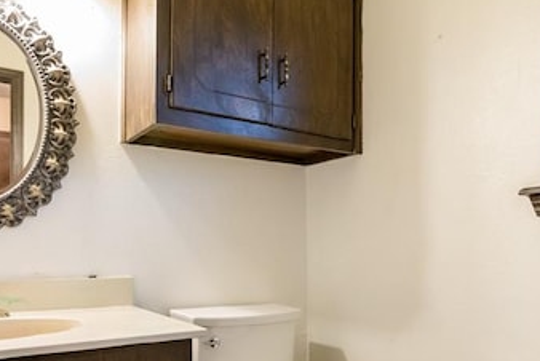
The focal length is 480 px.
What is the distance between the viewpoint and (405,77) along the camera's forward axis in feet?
5.71

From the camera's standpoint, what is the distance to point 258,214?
6.24 ft

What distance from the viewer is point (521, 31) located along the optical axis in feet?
4.65

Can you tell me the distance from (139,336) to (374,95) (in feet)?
4.09

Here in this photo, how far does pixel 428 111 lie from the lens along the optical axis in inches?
64.9

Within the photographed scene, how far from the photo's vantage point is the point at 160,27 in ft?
4.55

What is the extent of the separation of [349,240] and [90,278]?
97cm

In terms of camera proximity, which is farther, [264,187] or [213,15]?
[264,187]

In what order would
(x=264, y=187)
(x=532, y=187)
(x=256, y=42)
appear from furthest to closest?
(x=264, y=187) → (x=256, y=42) → (x=532, y=187)

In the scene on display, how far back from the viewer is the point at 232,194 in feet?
6.02

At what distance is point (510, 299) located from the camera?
137 centimetres

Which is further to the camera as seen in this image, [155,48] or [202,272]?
[202,272]

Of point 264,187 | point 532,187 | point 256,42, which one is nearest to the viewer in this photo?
point 532,187

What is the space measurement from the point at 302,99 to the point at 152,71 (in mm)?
544

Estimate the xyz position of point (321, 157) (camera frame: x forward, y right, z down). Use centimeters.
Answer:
(194, 20, -9)

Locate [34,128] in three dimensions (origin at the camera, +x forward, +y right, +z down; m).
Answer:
(1.41, -0.72, -0.16)

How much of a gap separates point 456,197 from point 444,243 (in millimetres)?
149

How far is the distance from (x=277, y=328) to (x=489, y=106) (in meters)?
0.95

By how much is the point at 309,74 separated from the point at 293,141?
0.81ft

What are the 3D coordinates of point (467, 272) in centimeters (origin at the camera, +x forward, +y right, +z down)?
(148, 59, 28)

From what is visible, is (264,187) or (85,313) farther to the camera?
(264,187)

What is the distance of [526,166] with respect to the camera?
1.37 m

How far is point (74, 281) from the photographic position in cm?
140
